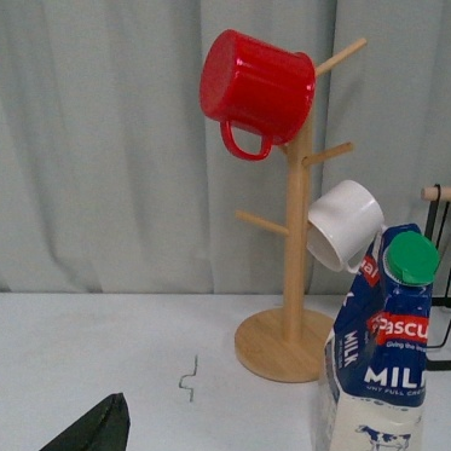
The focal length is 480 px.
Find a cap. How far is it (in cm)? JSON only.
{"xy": [411, 256], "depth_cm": 28.3}
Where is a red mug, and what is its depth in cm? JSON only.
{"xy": [258, 87], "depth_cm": 34.9}
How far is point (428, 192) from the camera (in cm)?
47.1
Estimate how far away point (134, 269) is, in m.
0.600
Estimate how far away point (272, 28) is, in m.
0.435
